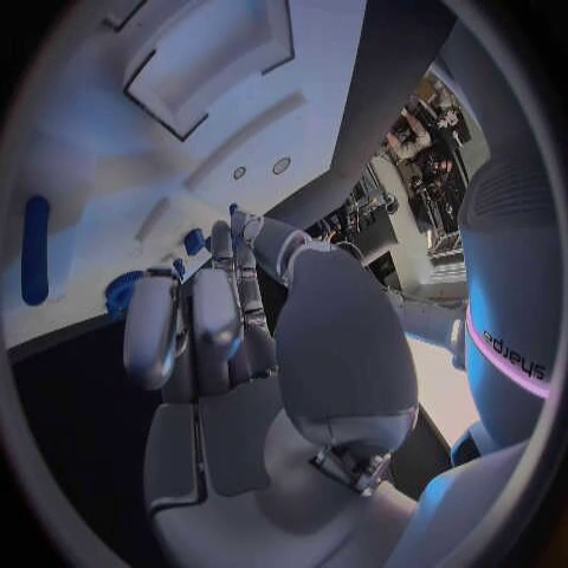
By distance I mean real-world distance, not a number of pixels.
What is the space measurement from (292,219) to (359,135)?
0.253 metres

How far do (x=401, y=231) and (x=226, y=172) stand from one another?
3.665 meters

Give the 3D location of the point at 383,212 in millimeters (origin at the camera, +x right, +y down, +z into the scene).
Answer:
(1051, -569, 1352)

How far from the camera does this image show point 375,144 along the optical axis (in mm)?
236

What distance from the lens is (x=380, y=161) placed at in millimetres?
2530

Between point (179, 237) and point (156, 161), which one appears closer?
point (156, 161)

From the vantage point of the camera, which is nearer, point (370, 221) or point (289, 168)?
point (289, 168)

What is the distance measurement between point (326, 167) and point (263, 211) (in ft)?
0.399

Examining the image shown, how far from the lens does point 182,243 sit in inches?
6.77

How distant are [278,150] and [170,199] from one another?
0.347ft

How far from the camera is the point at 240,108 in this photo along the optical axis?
75mm

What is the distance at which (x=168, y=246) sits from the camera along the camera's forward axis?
158mm

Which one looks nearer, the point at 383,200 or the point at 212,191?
the point at 212,191

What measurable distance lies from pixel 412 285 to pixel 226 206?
3856mm

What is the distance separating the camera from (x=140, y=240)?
117 millimetres

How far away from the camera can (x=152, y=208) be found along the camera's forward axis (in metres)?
0.101

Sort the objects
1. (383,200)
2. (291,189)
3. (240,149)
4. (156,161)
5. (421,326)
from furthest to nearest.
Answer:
(383,200)
(421,326)
(291,189)
(240,149)
(156,161)

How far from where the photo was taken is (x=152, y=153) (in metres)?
0.066

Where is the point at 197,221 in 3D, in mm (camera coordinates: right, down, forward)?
(-92, -54, 158)

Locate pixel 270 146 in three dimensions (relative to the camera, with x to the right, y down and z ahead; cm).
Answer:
(-0.9, -9.9, 12.4)

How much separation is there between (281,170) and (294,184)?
0.202 ft

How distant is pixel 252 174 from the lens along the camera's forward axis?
0.146 metres

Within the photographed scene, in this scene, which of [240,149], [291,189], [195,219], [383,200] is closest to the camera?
[240,149]
